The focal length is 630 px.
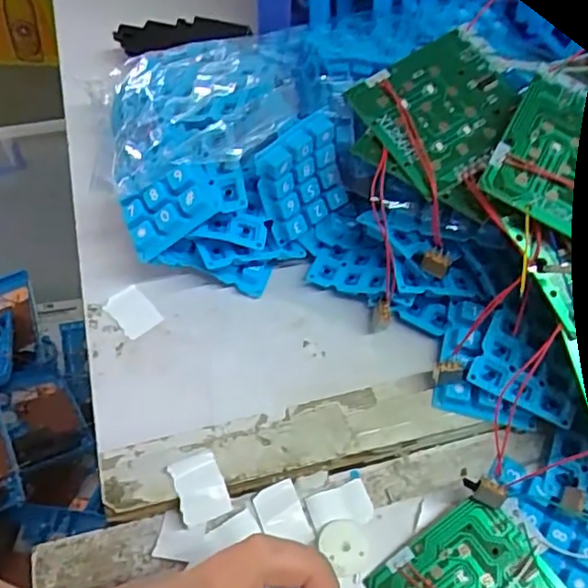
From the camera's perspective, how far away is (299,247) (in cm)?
34.1

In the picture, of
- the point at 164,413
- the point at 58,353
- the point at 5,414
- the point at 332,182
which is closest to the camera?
the point at 164,413

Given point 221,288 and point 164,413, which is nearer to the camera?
point 164,413

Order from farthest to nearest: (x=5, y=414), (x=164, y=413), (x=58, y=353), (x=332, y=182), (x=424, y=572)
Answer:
(x=58, y=353) → (x=5, y=414) → (x=332, y=182) → (x=164, y=413) → (x=424, y=572)

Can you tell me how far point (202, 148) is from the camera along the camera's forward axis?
31.0cm

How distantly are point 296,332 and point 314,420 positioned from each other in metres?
0.050

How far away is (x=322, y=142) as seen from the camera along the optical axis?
31.5 cm

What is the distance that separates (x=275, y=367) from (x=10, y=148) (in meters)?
0.682

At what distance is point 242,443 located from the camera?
295 millimetres

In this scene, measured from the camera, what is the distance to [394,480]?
30.1cm

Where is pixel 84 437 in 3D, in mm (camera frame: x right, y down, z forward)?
(-308, 211, 924)

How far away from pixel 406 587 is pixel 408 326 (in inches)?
5.00

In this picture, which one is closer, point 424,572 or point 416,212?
point 424,572

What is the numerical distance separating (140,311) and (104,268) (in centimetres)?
3.8

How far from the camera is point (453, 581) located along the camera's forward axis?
10.55 inches

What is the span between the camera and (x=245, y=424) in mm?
300

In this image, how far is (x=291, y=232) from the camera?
32.6 cm

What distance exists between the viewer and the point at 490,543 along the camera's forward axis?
0.272m

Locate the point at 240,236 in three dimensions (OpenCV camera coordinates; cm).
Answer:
(-2.7, -2.9, 31.9)

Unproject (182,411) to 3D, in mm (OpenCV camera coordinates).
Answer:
(-53, 57, 301)

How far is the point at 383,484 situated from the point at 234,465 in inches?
2.86

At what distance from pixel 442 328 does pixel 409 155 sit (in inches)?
3.64

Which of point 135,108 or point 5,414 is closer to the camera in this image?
point 135,108
